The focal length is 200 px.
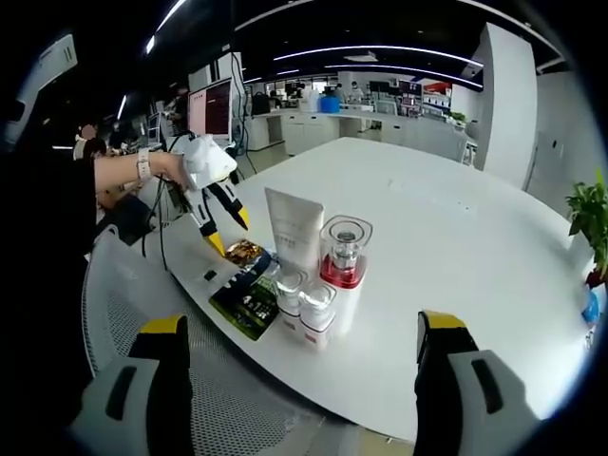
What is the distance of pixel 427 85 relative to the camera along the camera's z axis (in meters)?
3.208

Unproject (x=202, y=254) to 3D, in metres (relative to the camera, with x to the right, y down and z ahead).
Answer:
(-0.209, 0.056, 0.379)

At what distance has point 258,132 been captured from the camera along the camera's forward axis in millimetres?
3390

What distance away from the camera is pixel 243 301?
28.4cm

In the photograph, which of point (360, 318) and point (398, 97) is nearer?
point (360, 318)

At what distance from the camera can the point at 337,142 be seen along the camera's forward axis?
1.014 m

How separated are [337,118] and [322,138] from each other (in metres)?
0.406

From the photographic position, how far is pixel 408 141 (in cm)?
118.4

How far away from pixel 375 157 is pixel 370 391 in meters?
0.843

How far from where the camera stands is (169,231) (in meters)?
0.454

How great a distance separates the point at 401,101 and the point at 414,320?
4.860m

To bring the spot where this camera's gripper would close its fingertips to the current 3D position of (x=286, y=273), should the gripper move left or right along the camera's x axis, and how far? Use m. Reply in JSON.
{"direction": "left", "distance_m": 0.027}

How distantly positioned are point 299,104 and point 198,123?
2542 mm

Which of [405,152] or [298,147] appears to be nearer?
[405,152]

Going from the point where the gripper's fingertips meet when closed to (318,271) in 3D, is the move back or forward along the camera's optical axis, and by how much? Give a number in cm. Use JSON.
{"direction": "forward", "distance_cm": 4.5}

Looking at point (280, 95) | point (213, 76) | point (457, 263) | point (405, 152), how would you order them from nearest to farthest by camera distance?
point (457, 263) < point (213, 76) < point (405, 152) < point (280, 95)

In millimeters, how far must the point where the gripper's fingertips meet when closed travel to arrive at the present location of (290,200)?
86

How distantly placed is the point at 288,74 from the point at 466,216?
5.825 metres

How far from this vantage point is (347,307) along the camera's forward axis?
184 millimetres

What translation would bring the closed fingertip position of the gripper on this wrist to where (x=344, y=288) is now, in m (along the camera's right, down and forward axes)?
(0.024, -0.003, 0.035)

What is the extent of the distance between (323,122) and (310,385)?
2.892 m

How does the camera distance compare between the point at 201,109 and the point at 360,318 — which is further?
the point at 201,109

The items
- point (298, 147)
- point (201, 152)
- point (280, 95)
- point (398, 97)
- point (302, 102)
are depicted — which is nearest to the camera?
point (201, 152)

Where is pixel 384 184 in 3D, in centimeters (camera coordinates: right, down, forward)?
(25.0, -13.1, 57.4)

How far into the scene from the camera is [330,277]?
16.7cm

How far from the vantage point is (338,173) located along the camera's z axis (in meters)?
0.658

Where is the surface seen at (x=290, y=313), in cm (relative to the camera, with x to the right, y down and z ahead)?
(-1.3, 8.7, 18.7)
